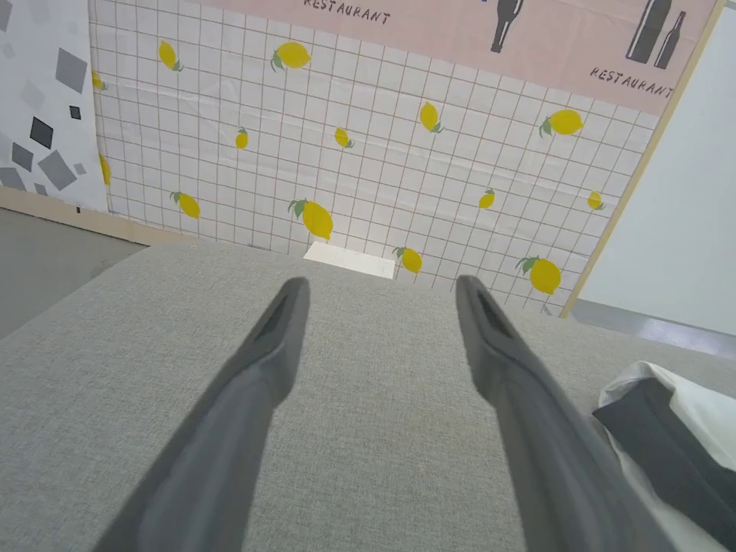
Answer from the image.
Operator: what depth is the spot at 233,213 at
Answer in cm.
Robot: 99.0 centimetres
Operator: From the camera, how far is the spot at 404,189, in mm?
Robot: 898 millimetres
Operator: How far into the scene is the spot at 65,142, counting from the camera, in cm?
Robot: 94.7 centimetres
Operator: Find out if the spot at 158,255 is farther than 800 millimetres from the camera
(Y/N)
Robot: N
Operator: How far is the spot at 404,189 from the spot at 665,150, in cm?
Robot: 68.9 centimetres
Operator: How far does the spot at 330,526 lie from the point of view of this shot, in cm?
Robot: 20.4 centimetres
